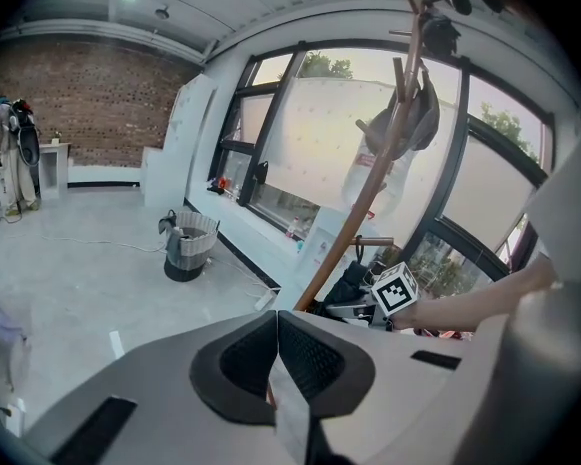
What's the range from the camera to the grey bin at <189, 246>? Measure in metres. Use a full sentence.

Seen from the camera, the grey bin at <189, 246> lies at a depth of 0.790 metres.

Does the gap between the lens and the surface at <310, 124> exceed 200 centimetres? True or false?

false

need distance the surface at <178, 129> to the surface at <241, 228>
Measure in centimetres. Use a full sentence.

The segment joining the surface at <178, 129> and the surface at <241, 228> has a length of 175.2 centimetres.

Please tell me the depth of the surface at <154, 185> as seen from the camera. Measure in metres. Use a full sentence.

The distance from the camera to the surface at <154, 185> is 1.531 metres.

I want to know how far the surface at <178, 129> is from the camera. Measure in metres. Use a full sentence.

The camera sees the surface at <178, 129> at a depth of 1.529 metres.

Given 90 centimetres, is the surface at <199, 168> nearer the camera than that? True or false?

false

